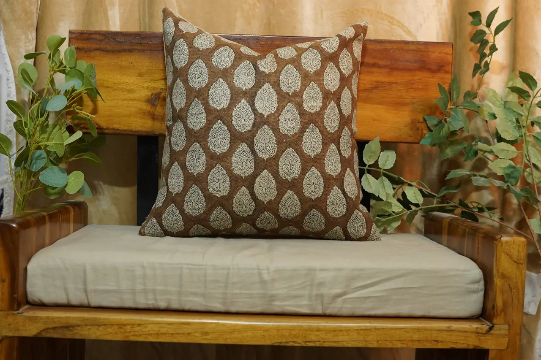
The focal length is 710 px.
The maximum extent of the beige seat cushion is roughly 0.81 meters.
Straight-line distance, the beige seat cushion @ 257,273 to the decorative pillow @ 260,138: 0.29 meters.
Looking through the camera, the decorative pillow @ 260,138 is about 1.40 meters away.
